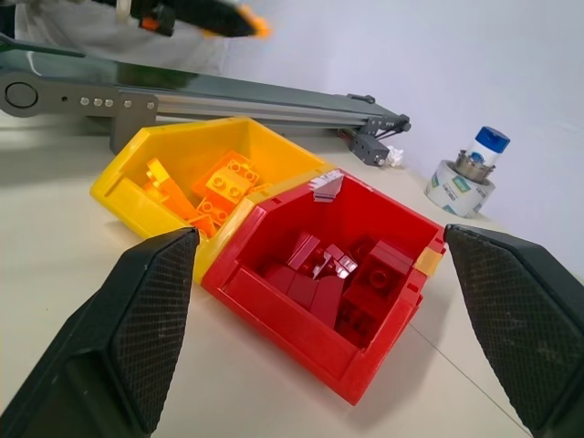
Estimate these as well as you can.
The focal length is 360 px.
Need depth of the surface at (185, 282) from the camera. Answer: 9.2 centimeters.
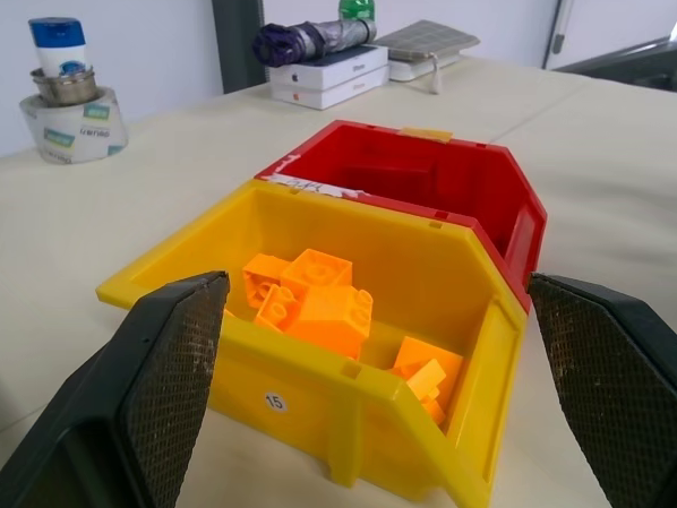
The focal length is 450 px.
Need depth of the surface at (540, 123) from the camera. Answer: 57.1 centimeters.
